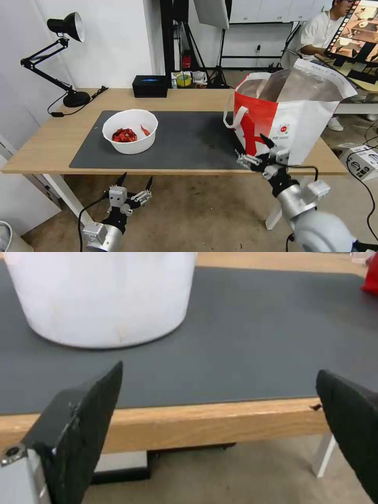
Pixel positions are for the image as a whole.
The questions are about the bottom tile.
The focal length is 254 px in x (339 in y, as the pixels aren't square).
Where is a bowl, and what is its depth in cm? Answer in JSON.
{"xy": [100, 278], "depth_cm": 23.3}
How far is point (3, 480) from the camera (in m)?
0.07
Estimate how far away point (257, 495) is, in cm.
112.5
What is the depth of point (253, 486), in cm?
116.5
